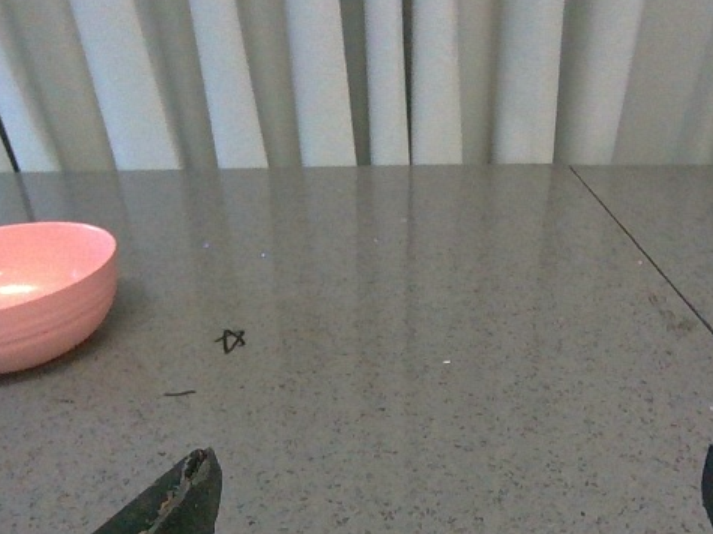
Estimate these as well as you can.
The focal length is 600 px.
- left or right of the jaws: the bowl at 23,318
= left
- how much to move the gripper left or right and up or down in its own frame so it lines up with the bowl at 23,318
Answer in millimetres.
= left by 200; down by 79
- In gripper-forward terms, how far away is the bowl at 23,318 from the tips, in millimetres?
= 189
